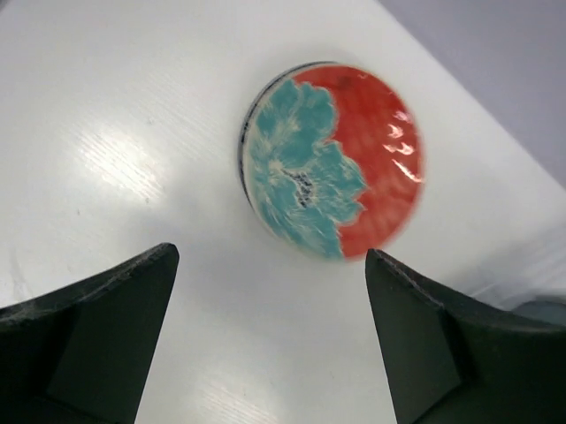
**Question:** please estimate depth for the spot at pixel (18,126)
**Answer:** 32 cm

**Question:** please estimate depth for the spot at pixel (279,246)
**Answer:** 40 cm

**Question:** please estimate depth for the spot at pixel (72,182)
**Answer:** 34 cm

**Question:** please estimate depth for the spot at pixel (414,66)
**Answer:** 44 cm

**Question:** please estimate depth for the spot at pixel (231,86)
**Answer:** 37 cm

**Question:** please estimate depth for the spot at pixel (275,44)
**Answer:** 38 cm

